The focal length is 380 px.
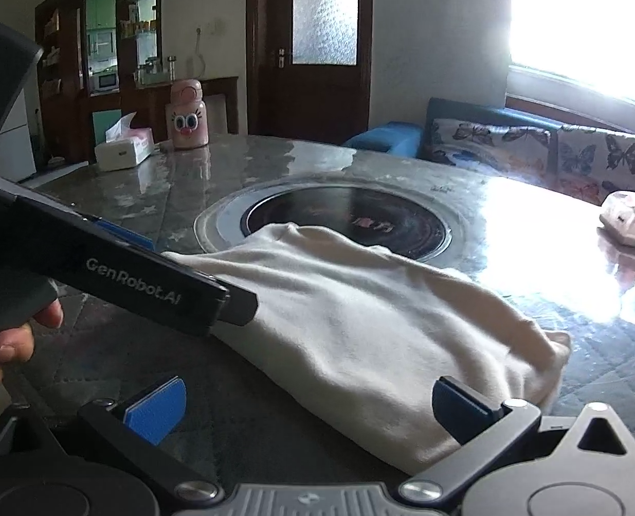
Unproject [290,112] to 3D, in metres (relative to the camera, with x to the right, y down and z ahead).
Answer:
(-0.185, -1.014, 2.531)

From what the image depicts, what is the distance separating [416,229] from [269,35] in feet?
8.309

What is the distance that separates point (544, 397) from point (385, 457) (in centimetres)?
10.4

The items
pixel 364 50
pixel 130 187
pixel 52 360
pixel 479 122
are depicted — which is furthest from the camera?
pixel 364 50

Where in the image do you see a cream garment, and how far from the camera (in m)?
(360, 320), 0.233 m

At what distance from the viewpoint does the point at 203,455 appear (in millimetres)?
166

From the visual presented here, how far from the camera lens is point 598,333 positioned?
0.252m

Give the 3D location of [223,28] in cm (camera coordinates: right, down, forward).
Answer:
(-63.5, -160.9, 225.0)

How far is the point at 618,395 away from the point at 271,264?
27.8 centimetres

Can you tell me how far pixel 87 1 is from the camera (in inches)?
113.69

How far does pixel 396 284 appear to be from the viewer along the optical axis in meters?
0.279

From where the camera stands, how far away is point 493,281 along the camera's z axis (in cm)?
31.8

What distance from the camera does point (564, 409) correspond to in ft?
0.613

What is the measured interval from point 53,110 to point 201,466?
472.0 centimetres

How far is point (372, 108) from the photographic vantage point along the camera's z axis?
210.4 cm

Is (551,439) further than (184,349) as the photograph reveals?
No

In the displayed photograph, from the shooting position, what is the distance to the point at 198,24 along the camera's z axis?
2295mm

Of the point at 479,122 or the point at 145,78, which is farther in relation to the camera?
the point at 145,78
